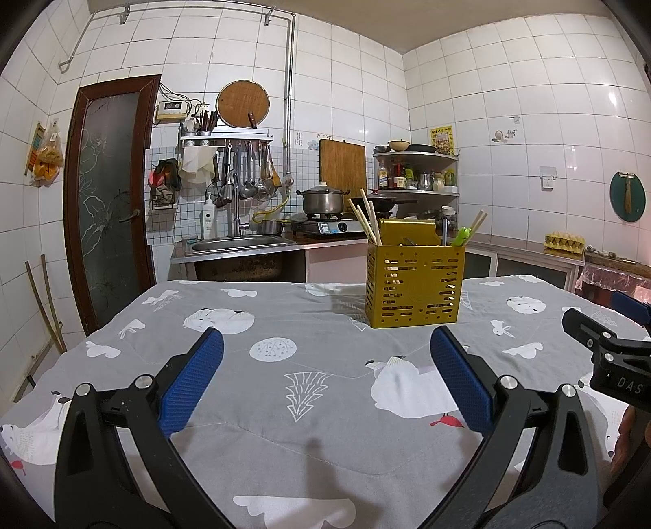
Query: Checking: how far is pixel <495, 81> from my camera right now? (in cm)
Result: It's about 132.1 centimeters away.
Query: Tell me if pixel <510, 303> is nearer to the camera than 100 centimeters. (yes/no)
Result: yes
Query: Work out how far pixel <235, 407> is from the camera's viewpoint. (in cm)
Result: 20.2 centimeters.
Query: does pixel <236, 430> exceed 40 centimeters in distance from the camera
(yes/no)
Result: no
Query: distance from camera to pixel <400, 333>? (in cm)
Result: It's 35.3 centimeters away.
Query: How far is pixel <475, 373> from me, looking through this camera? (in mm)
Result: 68 millimeters from the camera.
